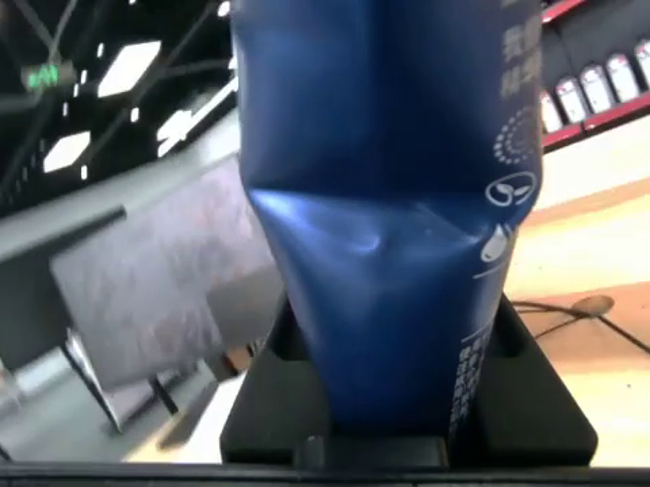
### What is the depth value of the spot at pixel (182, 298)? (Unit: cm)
The spot at pixel (182, 298) sits about 79.0cm away.

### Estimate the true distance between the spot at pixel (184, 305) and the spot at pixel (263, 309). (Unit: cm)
About 16.2cm apart.

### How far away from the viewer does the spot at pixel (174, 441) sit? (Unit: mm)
About 798mm.

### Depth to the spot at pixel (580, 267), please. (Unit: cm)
52.3cm.

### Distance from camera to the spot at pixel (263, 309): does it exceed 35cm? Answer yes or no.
Yes.

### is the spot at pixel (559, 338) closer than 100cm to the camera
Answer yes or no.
Yes.

